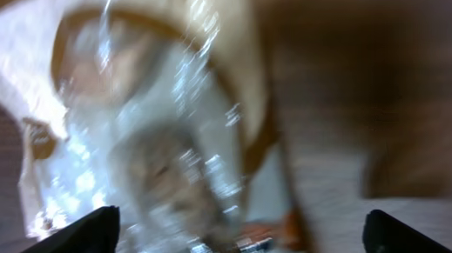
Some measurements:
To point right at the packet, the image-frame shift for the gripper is up.
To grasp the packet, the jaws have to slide left.
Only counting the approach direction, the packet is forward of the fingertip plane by 5 cm.
